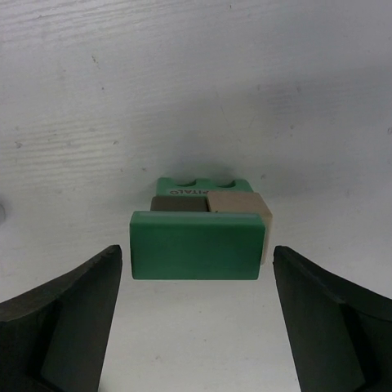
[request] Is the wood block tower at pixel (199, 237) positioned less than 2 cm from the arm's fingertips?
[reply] Yes.
